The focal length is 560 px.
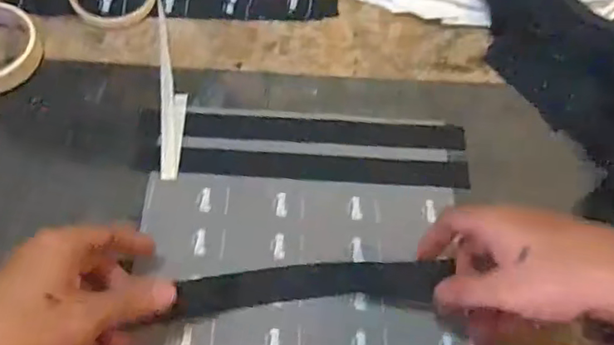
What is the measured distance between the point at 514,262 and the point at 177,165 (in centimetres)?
27.6

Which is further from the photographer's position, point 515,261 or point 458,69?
point 458,69

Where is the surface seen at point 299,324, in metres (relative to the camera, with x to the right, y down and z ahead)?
(-0.006, 0.109, 0.432)

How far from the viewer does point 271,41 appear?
556 millimetres

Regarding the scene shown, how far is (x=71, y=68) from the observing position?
0.52 m

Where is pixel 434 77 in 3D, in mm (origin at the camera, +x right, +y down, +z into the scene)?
(125, -94, 547)

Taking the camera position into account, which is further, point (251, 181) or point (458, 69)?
point (458, 69)

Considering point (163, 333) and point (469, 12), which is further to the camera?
point (469, 12)

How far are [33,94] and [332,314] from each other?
327 mm

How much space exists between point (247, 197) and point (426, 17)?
10.49 inches

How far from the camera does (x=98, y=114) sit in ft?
1.65

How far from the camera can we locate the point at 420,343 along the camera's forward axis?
431mm

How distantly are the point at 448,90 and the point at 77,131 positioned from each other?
34.2 cm

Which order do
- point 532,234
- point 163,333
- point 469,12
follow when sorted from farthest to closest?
1. point 469,12
2. point 163,333
3. point 532,234

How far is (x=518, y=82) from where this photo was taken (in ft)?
1.81

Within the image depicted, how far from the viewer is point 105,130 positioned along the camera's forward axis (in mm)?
498

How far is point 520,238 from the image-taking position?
13.82 inches

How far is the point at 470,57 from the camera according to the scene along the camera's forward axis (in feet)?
1.83

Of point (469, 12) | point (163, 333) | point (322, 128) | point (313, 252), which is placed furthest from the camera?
point (469, 12)

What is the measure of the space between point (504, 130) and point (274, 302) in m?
0.26

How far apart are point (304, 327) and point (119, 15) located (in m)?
0.35

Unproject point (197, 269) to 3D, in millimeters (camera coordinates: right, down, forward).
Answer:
(-84, 72, 443)

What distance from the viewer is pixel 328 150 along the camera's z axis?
0.51 m
